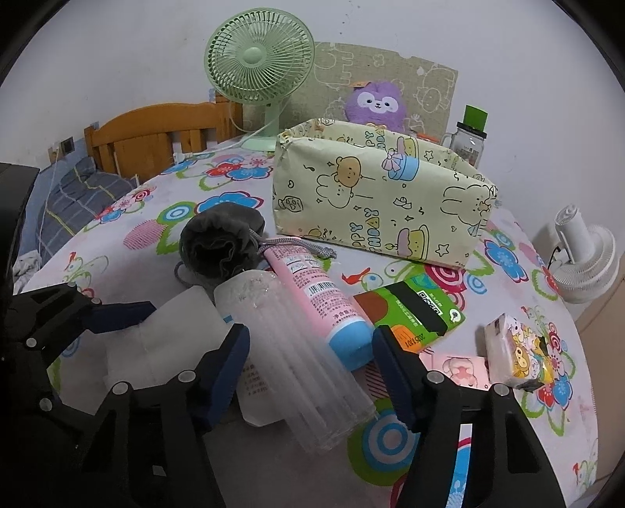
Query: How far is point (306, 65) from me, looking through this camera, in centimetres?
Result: Somewhere near 32.9 cm.
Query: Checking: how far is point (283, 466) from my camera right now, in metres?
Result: That's 0.093 m.
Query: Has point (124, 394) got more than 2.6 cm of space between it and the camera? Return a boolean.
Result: True
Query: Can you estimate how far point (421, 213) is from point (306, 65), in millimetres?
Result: Straight line: 376 mm.
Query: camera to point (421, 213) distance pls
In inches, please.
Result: Its depth is about 7.2 in.
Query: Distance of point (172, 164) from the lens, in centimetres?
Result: About 72.8 cm from the camera.
